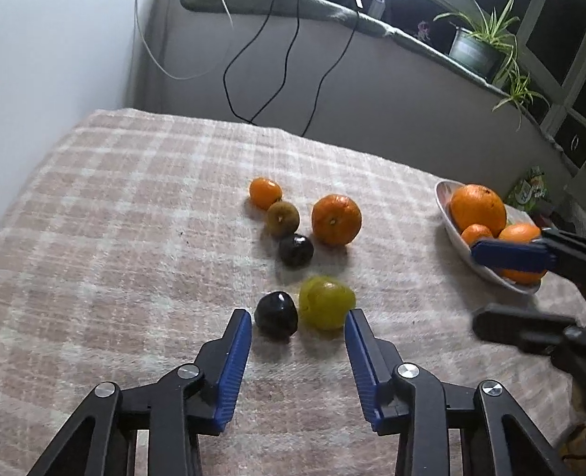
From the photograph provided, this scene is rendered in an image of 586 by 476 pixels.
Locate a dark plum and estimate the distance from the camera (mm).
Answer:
[276, 316], 151 mm

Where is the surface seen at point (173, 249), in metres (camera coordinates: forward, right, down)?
(0.180, -0.079, 0.007)

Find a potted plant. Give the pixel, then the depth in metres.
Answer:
(478, 44), 0.518 metres

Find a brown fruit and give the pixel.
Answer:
(283, 218)

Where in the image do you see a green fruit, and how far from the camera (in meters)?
(326, 308), 0.160 meters

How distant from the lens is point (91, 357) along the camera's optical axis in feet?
0.38

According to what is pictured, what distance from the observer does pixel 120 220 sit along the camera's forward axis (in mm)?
182

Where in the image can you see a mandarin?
(336, 218)

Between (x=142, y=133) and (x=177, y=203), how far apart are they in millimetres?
121

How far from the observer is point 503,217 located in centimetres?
26.4

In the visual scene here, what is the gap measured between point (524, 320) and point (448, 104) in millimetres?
701

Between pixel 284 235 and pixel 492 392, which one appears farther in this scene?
pixel 284 235

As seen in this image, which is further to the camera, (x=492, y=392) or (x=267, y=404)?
(x=267, y=404)

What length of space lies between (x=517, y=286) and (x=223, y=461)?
30.4 centimetres

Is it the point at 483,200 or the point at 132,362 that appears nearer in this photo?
the point at 132,362

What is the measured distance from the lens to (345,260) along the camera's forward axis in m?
0.22

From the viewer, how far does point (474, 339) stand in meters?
0.20

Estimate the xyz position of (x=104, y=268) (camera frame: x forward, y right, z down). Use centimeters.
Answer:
(15.2, -11.8, 1.9)

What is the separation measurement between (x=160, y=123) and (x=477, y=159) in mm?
854

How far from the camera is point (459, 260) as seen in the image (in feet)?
0.90

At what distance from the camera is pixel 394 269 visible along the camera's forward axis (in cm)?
23.2

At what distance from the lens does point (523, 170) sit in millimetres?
775

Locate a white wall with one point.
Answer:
(23, 48)
